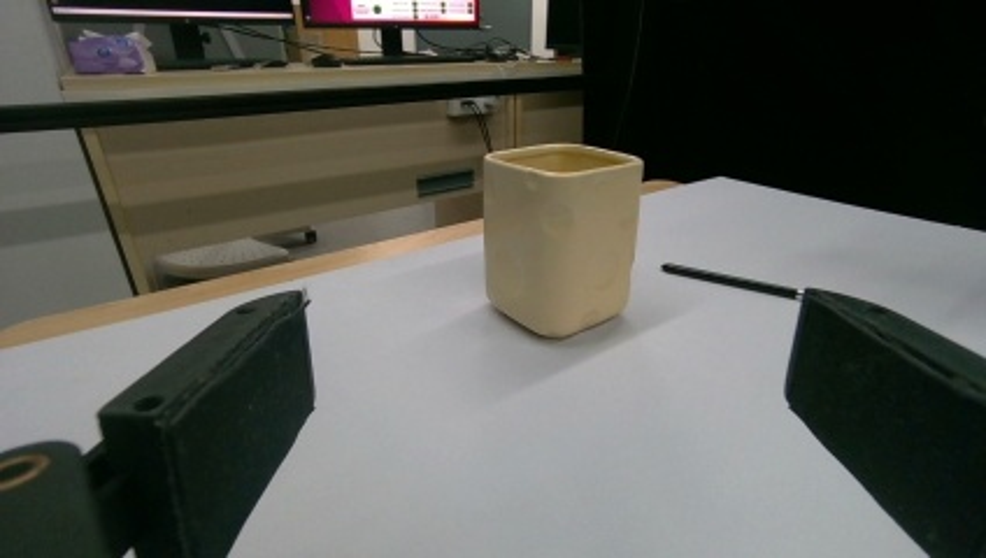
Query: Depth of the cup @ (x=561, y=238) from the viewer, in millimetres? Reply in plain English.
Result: In camera coordinates, the cup @ (x=561, y=238) has a depth of 291 mm.
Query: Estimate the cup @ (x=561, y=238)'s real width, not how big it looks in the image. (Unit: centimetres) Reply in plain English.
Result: The cup @ (x=561, y=238) is roughly 9.7 cm across.
